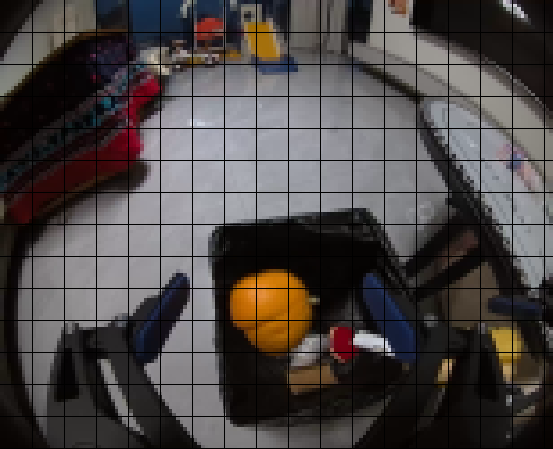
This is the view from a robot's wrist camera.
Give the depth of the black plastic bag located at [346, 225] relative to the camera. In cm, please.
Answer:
Approximately 37.8 centimetres.
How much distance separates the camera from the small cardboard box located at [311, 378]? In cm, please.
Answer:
About 35.0 centimetres from the camera.
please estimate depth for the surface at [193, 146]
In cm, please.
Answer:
Roughly 88.1 centimetres.
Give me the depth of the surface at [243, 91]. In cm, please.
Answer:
Estimated at 130.5 centimetres.
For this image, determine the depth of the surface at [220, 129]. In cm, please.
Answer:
96.8 centimetres.
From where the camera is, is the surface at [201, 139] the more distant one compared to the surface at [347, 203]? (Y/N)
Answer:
Y
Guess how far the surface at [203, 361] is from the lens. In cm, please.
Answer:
Somewhere near 40.7 centimetres.
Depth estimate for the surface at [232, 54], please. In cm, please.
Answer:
I'd estimate 210.2 centimetres.
